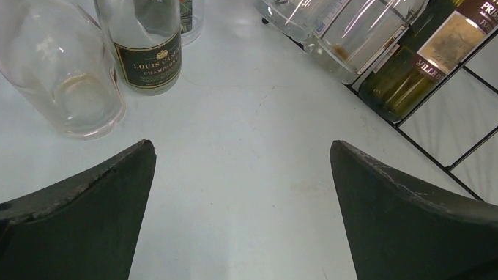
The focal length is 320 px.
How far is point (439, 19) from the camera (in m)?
0.368
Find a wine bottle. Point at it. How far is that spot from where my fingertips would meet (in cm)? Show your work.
Where the fingertips would meet: pixel (239, 146), depth ≈ 14.9 cm
Wine bottle: pixel (472, 5), depth ≈ 35.1 cm
Ahead = object depth - fingertip depth = 35.1 - 14.9 = 20.2 cm
Right of the fingertips ≈ 25.9 cm
Down from the fingertips ≈ -13.4 cm
Straight-line distance = √(ahead² + right² + down²) = √(20.2² + 25.9² + (-13.4)²) = 35.5 cm
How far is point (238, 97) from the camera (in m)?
0.434
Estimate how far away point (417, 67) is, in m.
0.379
